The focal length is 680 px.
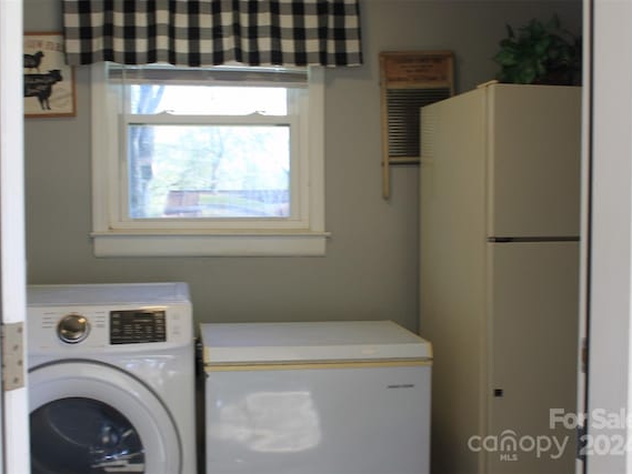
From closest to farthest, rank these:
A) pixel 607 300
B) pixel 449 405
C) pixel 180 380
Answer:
pixel 607 300 < pixel 180 380 < pixel 449 405

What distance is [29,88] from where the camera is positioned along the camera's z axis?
2798 mm

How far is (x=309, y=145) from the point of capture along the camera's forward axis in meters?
3.00

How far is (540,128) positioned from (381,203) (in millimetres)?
843

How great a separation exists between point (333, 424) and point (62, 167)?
1.55 meters

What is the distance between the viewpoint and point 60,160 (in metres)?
2.85

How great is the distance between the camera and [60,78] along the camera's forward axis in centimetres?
282

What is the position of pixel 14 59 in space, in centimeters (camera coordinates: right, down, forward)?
(-46, -27, 104)

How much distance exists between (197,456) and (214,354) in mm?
457

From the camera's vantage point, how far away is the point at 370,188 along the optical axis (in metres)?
3.04

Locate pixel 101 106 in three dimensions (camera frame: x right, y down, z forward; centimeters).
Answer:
(-90, -55, 286)

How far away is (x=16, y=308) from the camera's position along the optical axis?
1.06 m

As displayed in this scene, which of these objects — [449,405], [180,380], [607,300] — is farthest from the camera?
[449,405]

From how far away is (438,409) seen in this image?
284 cm

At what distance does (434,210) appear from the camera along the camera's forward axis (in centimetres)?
285

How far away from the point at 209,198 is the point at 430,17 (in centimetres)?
127

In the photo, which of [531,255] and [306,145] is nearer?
[531,255]

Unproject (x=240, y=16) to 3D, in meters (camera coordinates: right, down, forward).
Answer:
(-0.31, -0.92, 2.82)

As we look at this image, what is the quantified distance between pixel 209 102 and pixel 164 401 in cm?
139

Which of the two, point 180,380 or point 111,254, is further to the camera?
point 111,254

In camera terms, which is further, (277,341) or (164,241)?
(164,241)

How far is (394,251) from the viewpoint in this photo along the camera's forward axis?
3072 mm

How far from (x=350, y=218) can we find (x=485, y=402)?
101cm
